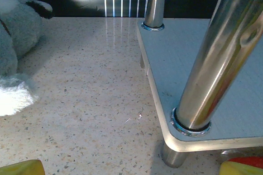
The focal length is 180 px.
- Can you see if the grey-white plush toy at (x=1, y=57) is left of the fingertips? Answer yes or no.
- yes
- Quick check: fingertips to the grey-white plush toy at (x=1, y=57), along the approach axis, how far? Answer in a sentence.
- The remaining forward travel before the fingers are even with the grey-white plush toy at (x=1, y=57) is 11.8 centimetres.
